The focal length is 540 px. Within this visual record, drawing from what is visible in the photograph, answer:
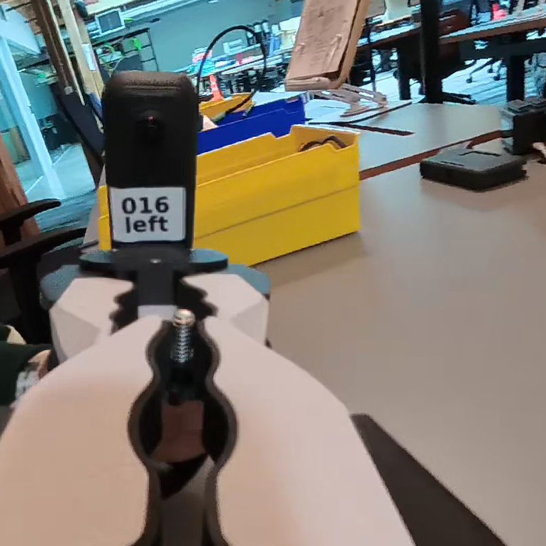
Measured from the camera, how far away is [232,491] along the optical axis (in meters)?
0.077

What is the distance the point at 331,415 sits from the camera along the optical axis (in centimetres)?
9.6

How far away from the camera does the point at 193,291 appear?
213 millimetres

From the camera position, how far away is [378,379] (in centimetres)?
36.0

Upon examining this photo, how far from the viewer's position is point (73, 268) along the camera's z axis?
0.791 ft

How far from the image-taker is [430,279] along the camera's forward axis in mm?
483

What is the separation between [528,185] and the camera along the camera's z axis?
65.5cm

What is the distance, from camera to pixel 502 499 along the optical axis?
0.252m
